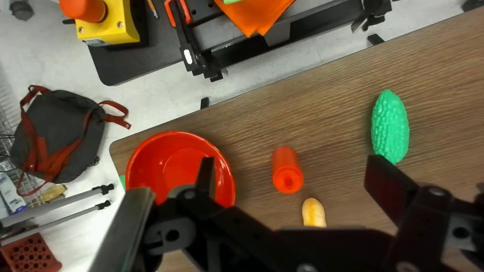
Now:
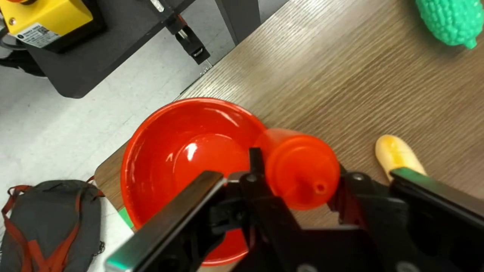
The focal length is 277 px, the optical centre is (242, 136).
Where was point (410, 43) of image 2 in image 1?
[359, 143]
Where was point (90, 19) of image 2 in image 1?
[137, 40]
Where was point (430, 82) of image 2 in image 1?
[359, 174]
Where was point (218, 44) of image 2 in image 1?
hidden
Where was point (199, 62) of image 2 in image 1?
[212, 81]
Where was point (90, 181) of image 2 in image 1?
[100, 104]
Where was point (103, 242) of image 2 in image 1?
[98, 157]
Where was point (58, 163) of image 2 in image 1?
[76, 78]
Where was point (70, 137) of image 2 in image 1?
hidden
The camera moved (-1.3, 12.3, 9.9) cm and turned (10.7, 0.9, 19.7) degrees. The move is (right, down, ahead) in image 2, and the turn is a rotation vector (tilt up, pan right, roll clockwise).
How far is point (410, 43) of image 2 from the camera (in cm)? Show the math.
Match in image 1: (359, 143)
Lens distortion: small
Without the rotation = (359, 143) rotated by (-10.7, -0.9, -19.7) degrees = (359, 155)
Parallax in y = 155 − 43 = 112 px
Pixels from centre = 155 − 136 = 19 px
Depth = (focal length × move down − pixels from centre × move ahead) ÷ parallax = (277 × 12.3 − 19 × 9.9) ÷ 112 = (3407.1 − 188.1) ÷ 112 = 3219 ÷ 112 = 28.7 cm
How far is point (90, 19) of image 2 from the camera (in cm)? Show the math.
Match in image 1: (137, 40)
Lens distortion: small
Without the rotation = (137, 40) rotated by (-10.7, -0.9, -19.7) degrees = (119, 134)
Parallax in y = 134 − 19 = 115 px
Pixels from centre = 134 − 136 = -2 px
Depth = (focal length × move down − pixels from centre × move ahead) ÷ parallax = (277 × 12.3 − (-2) × 9.9) ÷ 115 = (3407.1 − (-19.8)) ÷ 115 = 3426.9 ÷ 115 = 29.8 cm
